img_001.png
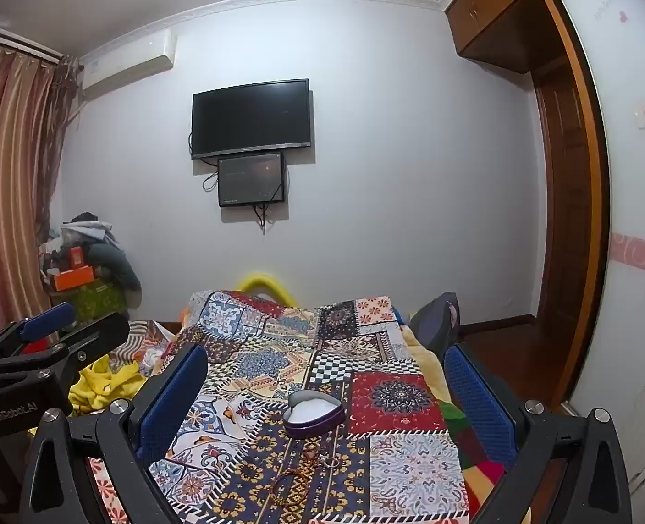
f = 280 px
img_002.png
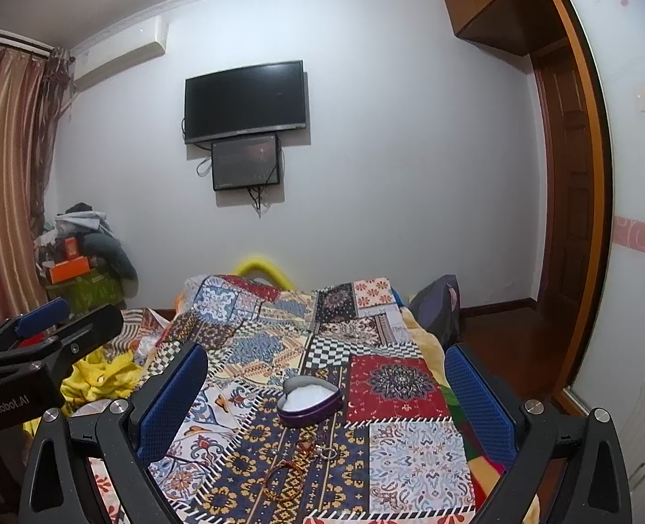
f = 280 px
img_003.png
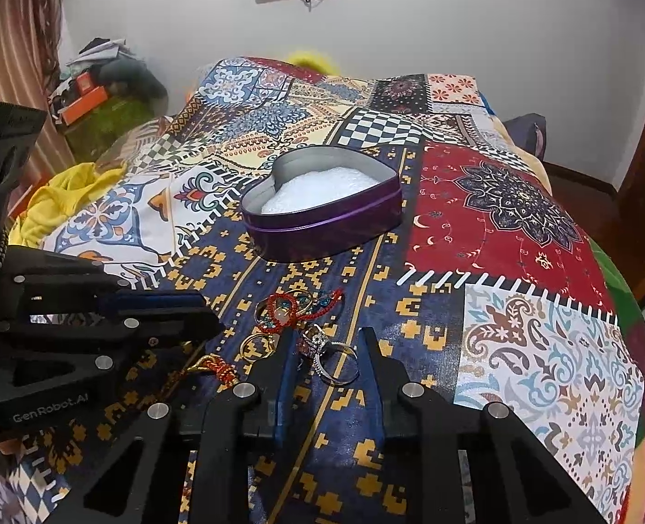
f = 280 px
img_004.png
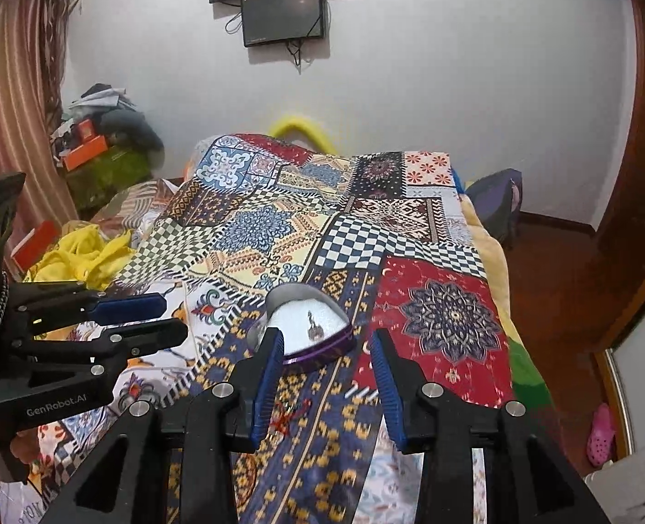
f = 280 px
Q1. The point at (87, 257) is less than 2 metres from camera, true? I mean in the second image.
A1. yes

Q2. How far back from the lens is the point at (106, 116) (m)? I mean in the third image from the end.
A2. 1.39 metres

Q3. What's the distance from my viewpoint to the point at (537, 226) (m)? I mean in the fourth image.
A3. 1.46 metres

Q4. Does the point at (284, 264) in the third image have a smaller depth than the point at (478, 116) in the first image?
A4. yes

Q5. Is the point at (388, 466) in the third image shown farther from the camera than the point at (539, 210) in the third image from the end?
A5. no

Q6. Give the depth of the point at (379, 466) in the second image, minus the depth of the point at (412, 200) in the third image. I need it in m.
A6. 0.07 metres

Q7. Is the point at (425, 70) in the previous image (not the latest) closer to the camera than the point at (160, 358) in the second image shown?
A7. no

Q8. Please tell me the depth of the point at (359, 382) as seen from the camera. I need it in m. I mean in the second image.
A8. 0.46 metres

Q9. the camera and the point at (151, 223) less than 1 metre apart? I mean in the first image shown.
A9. no

